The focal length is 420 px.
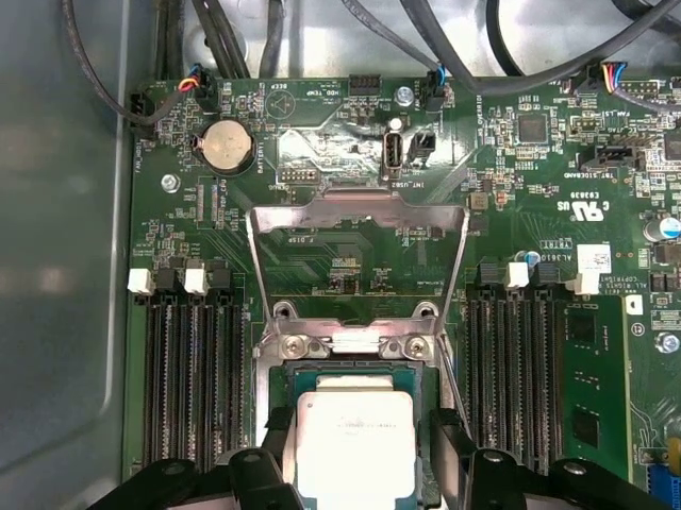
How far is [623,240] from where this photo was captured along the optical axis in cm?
16.5

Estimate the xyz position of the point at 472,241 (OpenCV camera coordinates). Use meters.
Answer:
(0.053, -0.007, 0.166)

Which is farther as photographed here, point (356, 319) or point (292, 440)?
point (356, 319)

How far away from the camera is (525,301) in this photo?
0.159 metres

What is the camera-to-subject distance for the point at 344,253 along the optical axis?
16.7cm

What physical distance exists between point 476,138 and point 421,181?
0.028 meters

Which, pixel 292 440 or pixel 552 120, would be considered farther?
pixel 552 120

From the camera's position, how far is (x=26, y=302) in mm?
118

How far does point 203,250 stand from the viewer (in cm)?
16.8

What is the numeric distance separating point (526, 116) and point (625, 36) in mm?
43

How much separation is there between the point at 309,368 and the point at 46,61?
13.1 centimetres

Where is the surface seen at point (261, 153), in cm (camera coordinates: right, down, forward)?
(-3.1, -4.3, 17.1)

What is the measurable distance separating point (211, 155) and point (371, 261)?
0.076 metres

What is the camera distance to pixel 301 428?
0.154m

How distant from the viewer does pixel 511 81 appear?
162 mm

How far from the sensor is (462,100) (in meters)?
0.171

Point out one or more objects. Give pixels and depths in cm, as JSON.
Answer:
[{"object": "cover", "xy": [320, 207], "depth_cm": 16.5}, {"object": "cpu", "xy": [356, 426], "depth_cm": 15.4}]
